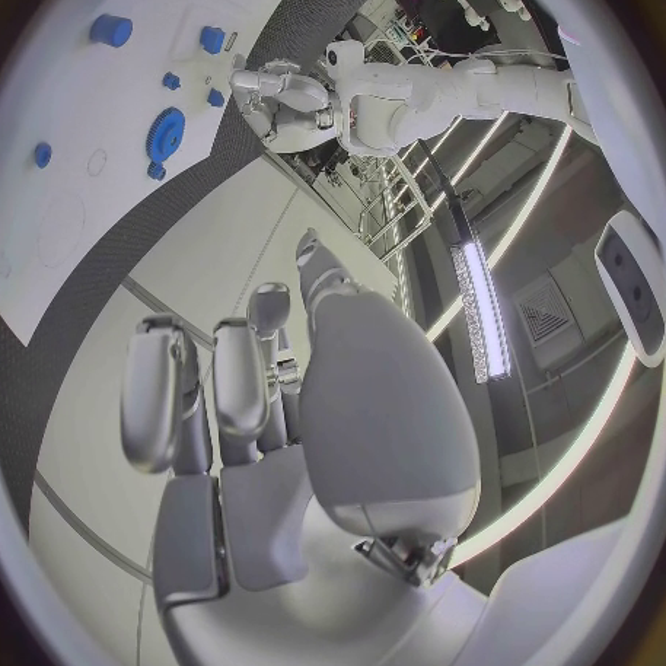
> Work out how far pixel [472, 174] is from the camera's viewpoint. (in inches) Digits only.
99.8
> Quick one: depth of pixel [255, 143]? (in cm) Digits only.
49.3
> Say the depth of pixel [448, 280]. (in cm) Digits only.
255.5
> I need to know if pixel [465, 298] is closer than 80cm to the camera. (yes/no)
yes
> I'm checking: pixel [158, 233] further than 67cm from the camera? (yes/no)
no
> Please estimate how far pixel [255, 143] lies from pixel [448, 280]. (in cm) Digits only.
281.2
